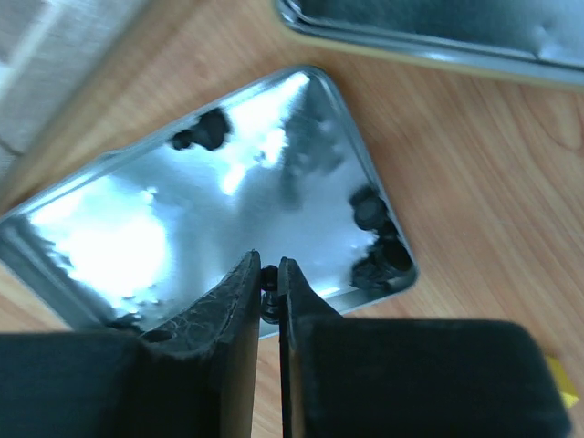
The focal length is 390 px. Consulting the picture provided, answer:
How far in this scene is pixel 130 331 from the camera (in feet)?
0.78

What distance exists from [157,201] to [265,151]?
0.06m

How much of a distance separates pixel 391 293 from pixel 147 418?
0.16 metres

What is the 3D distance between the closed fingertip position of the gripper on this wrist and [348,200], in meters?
0.05

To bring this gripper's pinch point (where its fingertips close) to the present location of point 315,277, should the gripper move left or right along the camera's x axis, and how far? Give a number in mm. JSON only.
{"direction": "right", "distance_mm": 21}

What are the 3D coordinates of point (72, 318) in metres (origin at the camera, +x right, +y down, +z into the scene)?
(-0.130, 0.059, 0.228)

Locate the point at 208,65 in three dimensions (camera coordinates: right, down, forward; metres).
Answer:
(-0.033, -0.060, 0.152)

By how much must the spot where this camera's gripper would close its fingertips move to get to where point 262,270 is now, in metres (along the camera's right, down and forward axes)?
(-0.002, 0.002, -0.006)

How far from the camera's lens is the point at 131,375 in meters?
0.04

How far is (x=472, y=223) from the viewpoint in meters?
0.18

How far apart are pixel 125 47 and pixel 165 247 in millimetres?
96

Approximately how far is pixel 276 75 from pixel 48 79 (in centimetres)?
8.0

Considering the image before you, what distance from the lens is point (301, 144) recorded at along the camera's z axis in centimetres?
16.5

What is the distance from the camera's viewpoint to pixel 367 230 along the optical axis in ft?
0.58

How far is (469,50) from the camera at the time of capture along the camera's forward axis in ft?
0.46

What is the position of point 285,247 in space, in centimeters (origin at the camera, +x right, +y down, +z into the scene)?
(-0.3, 1.4, 19.6)

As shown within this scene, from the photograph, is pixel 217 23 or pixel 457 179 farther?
pixel 457 179

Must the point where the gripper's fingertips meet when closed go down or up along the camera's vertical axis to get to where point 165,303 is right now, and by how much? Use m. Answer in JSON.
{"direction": "down", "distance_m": 0.031}

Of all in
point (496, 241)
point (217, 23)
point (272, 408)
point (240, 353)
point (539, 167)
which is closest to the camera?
point (240, 353)

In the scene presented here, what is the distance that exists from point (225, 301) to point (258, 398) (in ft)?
0.64

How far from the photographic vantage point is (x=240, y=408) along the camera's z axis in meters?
0.09

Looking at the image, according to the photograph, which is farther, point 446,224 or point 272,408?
point 272,408

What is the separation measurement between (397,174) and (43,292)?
201mm

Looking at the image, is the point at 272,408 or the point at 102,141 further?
the point at 272,408

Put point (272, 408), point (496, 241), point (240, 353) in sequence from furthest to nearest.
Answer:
point (272, 408), point (496, 241), point (240, 353)

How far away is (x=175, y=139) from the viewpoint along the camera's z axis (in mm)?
162

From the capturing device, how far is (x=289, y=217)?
0.611 feet
